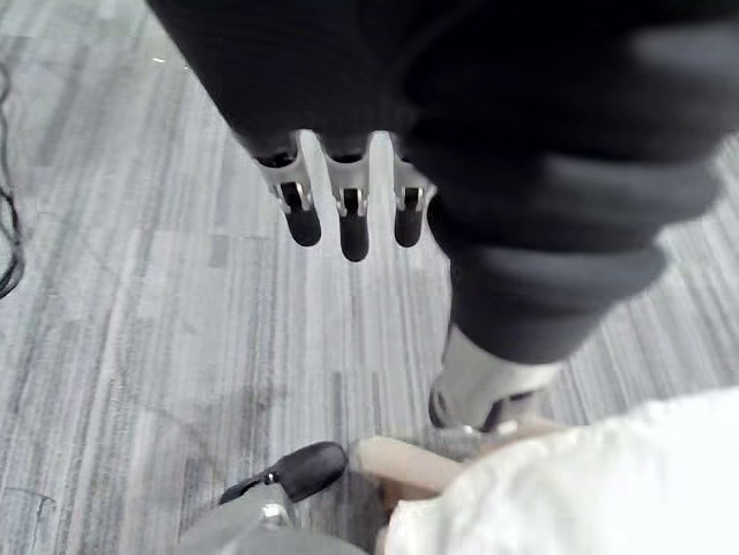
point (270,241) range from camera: 71.1 centimetres
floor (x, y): (114,301)
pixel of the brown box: brown box not visible
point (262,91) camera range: 6.3 centimetres
